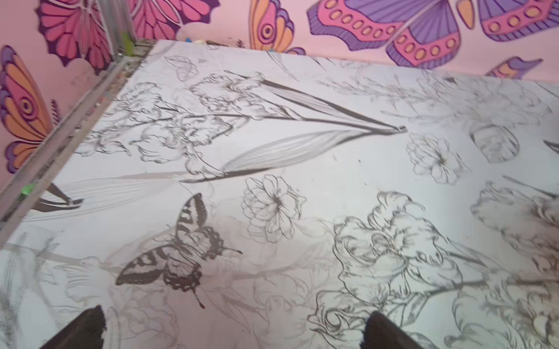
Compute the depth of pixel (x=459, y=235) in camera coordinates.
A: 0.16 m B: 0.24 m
B: 0.24 m

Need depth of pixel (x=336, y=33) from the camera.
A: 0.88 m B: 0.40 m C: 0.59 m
B: 0.40 m

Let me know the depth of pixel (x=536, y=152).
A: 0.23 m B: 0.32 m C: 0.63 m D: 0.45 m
B: 0.32 m

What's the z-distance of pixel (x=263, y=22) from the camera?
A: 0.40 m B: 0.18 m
A: 0.40 m

